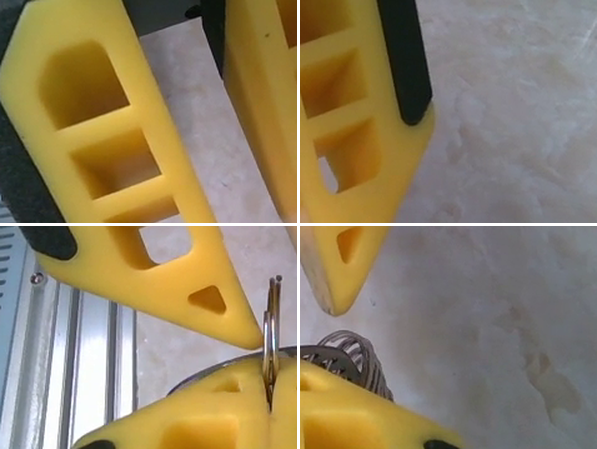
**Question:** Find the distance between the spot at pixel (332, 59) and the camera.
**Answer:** 7.7 cm from the camera.

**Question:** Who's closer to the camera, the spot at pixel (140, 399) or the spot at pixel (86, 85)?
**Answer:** Pretty sure it's the spot at pixel (86, 85).

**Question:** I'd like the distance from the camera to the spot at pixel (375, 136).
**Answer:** About 8.3 cm.

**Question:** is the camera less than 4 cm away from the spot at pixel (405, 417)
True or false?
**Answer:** False.

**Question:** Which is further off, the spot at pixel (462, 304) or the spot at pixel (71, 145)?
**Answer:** Looks like the spot at pixel (462, 304).

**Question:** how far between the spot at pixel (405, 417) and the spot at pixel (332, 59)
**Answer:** About 5.5 cm apart.

